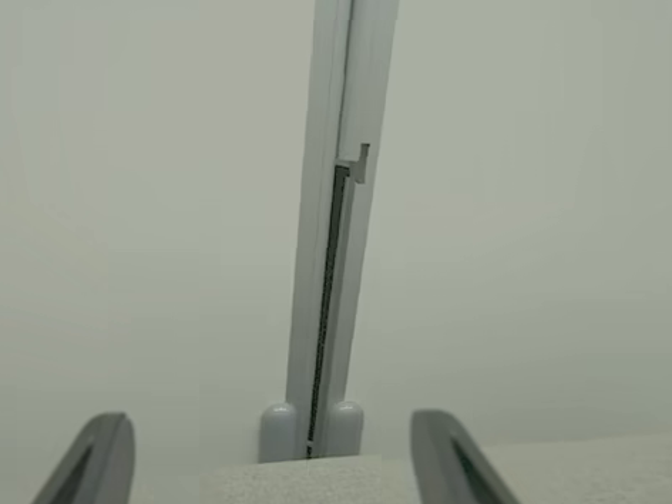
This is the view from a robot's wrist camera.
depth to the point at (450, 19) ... 26 inches.
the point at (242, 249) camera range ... 26 inches.
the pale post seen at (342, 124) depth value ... 26 inches.
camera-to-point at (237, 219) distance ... 26 inches.
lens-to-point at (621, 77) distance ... 28 inches.
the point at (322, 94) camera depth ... 25 inches.
